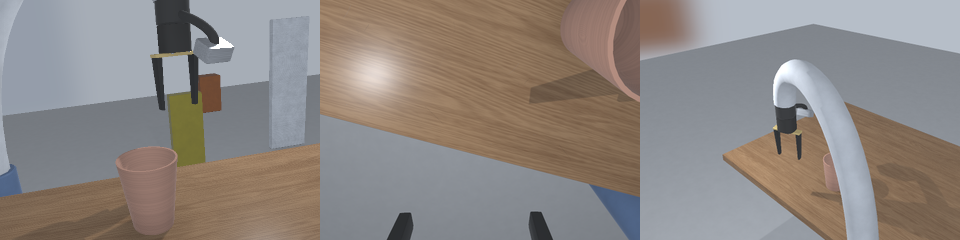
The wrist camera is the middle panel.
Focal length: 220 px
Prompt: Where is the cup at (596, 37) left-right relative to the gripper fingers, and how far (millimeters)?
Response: right by 77

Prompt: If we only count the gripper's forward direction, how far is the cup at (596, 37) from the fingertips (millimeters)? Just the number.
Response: 57

